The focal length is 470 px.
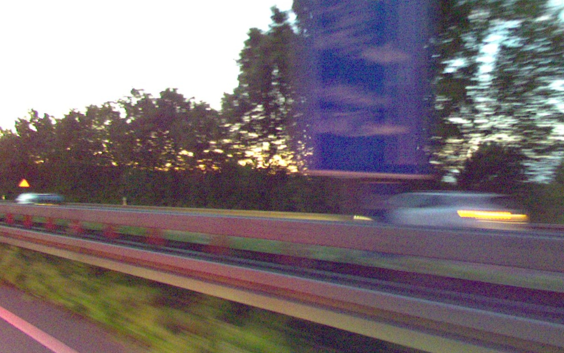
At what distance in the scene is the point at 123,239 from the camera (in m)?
7.90

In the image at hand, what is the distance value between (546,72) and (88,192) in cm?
4798

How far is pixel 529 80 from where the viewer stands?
15332 mm

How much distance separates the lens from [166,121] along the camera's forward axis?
34.4m

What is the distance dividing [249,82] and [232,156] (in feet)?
17.7

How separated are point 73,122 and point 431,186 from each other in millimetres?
47048

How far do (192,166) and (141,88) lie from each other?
11383 millimetres

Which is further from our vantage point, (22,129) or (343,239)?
(22,129)

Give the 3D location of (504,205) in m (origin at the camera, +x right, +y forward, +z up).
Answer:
(5.41, 10.87, -0.69)

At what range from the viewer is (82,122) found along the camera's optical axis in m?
46.4

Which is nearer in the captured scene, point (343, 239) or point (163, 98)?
point (343, 239)

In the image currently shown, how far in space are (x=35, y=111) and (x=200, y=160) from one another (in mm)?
36926

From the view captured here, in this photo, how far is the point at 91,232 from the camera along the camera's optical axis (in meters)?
8.85

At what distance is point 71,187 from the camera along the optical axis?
49.5 meters

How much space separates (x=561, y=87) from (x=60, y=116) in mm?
43115

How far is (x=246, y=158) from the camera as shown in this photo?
88.3 ft

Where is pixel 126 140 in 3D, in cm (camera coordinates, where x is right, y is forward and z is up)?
(-1179, 3768, 265)

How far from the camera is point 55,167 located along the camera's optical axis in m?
48.5

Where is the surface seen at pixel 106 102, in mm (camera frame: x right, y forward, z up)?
(-14030, 39964, 5815)

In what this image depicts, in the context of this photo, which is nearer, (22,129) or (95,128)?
(95,128)

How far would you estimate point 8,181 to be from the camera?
68.3 m

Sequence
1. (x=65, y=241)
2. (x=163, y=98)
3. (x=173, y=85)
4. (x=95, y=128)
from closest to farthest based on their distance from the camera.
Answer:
1. (x=65, y=241)
2. (x=163, y=98)
3. (x=173, y=85)
4. (x=95, y=128)

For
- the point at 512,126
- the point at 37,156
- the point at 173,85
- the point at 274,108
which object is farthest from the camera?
the point at 37,156
